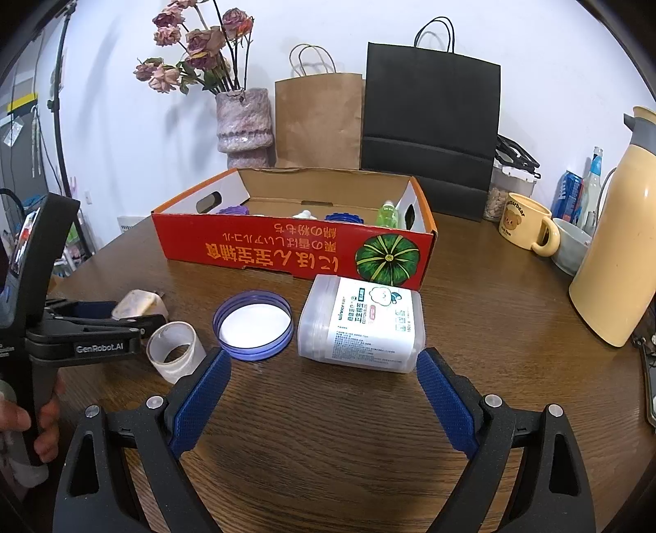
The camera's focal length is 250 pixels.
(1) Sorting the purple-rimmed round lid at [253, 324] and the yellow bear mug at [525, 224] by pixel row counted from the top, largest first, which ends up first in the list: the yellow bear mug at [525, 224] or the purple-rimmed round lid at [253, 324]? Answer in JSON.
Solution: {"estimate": "the purple-rimmed round lid"}
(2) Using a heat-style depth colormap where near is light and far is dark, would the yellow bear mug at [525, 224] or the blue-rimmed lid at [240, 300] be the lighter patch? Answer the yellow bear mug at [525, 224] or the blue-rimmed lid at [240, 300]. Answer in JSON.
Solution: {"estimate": "the blue-rimmed lid"}
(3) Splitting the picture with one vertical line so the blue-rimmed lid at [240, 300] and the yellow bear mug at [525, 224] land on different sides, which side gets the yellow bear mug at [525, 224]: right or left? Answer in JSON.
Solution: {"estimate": "right"}
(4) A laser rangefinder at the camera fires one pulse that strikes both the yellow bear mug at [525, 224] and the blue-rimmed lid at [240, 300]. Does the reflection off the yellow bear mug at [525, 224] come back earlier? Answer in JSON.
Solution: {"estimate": "no"}
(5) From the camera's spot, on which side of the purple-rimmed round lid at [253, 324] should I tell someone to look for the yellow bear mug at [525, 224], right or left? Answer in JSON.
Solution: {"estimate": "right"}
